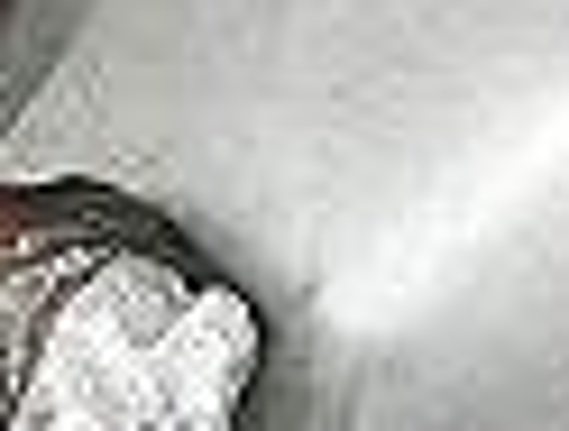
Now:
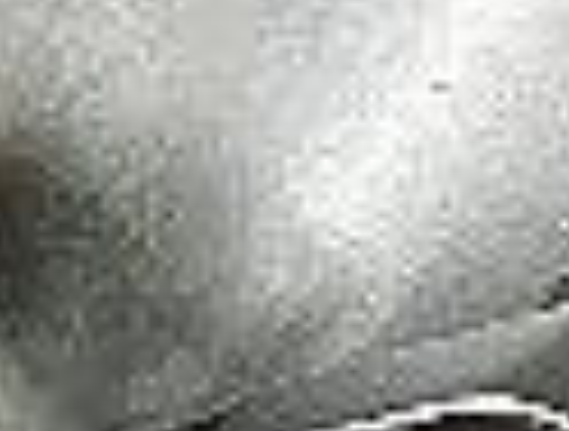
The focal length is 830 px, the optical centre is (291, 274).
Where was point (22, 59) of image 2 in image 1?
[206, 175]
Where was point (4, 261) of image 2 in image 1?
hidden
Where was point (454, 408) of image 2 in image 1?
out of view
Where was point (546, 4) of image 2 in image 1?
out of view
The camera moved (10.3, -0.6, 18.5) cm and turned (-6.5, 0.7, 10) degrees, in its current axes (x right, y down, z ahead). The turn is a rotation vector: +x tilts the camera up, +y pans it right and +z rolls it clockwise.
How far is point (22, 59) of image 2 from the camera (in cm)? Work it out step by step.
Same point in image 1: (206, 175)
Lens distortion: small
Without the rotation = (206, 175) rotated by (6.5, -0.7, -10) degrees = (169, 96)
Disparity in x = 169 − 22 = 147 px
Pixels from centre = 169 − 291 = -122 px
Depth = (focal length × move right − pixels from centre × move ahead) / disparity = (830 × 10.3 − (-122) × 18.5) / 147 = (8549 − (-2257)) / 147 = 10806 / 147 = 73.5 cm
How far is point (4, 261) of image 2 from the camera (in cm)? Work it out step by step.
Same point in image 1: hidden, so can't triangulate
Depth by eye ≈ 77.8 cm
